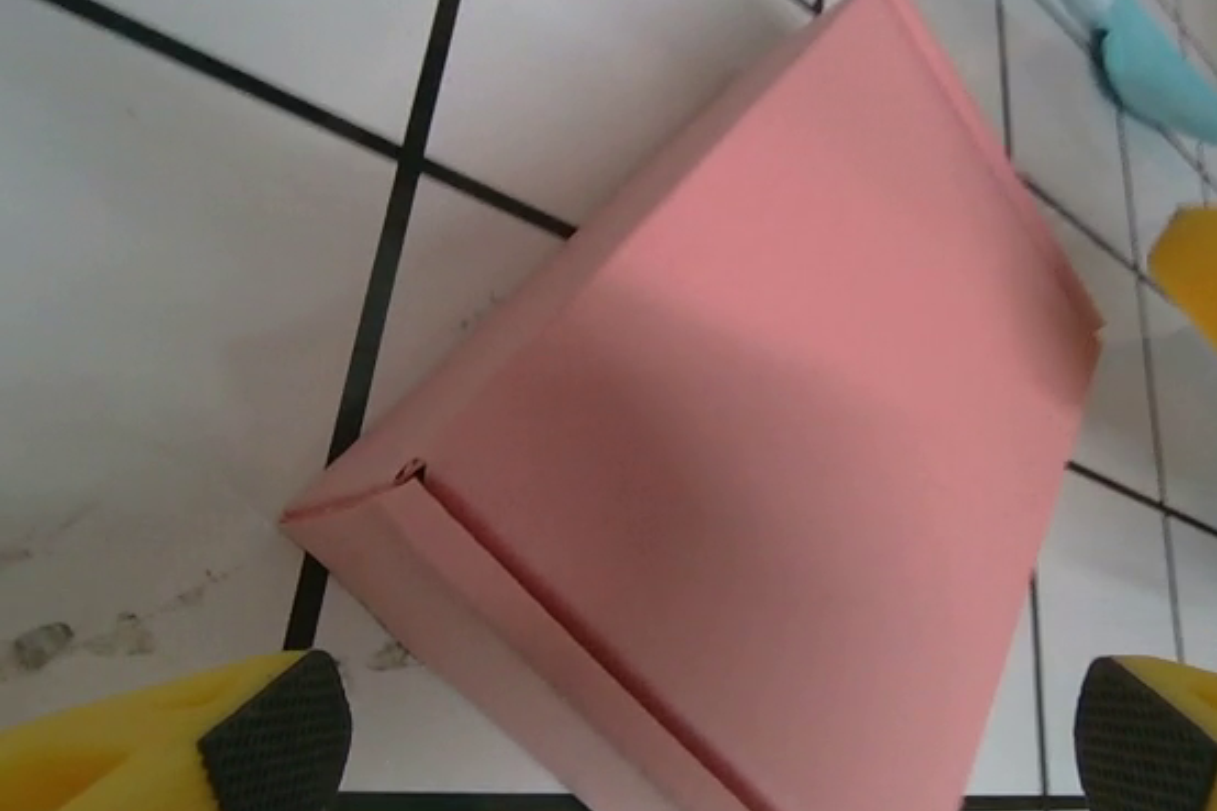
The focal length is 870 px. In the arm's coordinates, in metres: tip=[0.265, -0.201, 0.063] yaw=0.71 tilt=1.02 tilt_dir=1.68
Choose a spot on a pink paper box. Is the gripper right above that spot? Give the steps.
Pink paper box: at (710, 517)
Where the gripper would land: (614, 691)
Offset right in the picture ~ 0.013 m
Offset up in the picture ~ 0.023 m
Picture right, in the arm's axes = (cos(yaw), sin(yaw)) = (cos(0.71), sin(0.71)) = (0.758, 0.652)
Picture up, in the arm's axes = (-sin(yaw), cos(yaw)) = (-0.652, 0.758)
Move = offset right * picture right + offset up * picture up = 0.013 * (0.758, 0.652) + 0.023 * (-0.652, 0.758) = (-0.005, 0.026) m
New position = tip + move = (0.265, -0.201) + (-0.005, 0.026) = (0.260, -0.175) m
Distance to move = sqrt((-0.005)**2 + 0.026**2) = 0.026 m
Lined up (within 0.02 m)? 0.026 >= 0.02, so no
